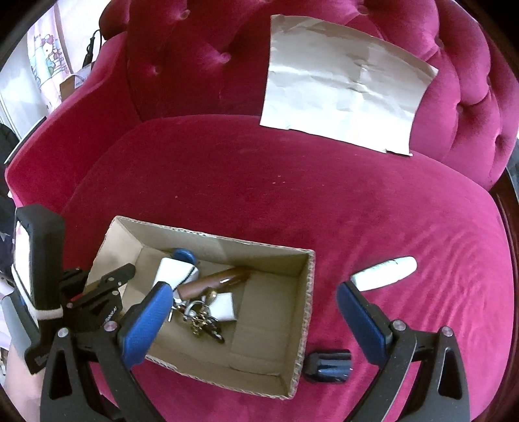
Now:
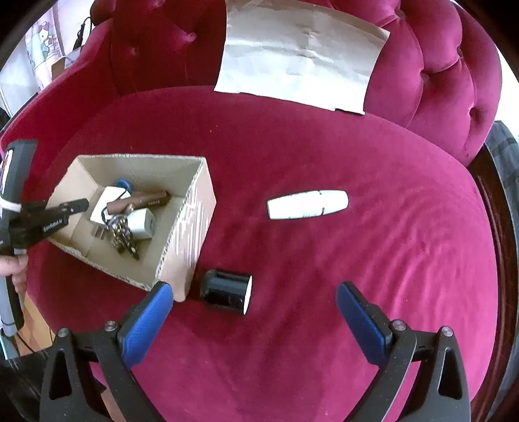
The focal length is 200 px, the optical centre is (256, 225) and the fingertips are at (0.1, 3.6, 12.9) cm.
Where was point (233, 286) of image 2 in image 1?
[340, 367]
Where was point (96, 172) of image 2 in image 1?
[143, 235]
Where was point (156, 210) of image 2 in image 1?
[236, 288]
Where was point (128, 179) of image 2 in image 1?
[192, 250]
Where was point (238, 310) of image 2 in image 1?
[340, 382]
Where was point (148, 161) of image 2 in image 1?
[233, 244]
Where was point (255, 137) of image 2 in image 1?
[324, 193]
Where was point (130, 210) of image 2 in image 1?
[212, 298]
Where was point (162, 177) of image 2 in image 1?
[248, 257]
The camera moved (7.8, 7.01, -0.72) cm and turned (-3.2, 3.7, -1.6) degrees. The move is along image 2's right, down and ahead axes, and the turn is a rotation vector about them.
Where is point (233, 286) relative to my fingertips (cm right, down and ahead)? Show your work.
Match in image 1: (340, 367)
Lens distortion: too large to triangulate
Depth: about 15.0 cm
Right of the camera: about -1.8 cm
Down from the camera: about 4.8 cm
From the fingertips = (right, down, depth) - fingertips = (-1.8, 4.8, 15.0) - (0.1, 3.6, 12.9) = (-1.9, 1.2, 2.1) cm
Would the fingertips close on that exact spot? no
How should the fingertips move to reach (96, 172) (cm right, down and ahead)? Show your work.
Match in image 1: (143, 235)
Lens distortion: too large to triangulate
Depth: about 20.4 cm
Right of the camera: about -22.1 cm
Down from the camera: about -7.2 cm
From the fingertips = (right, down, depth) - fingertips = (-22.1, -7.2, 20.4) - (0.1, 3.6, 12.9) = (-22.2, -10.8, 7.5) cm
Would the fingertips close on that exact spot? no
